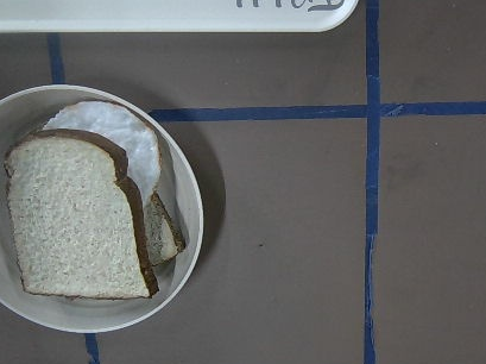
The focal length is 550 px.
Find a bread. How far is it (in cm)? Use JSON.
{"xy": [74, 202], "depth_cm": 41.5}
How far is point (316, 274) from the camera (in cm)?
46.9
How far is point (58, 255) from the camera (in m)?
0.435
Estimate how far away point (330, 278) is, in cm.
47.0
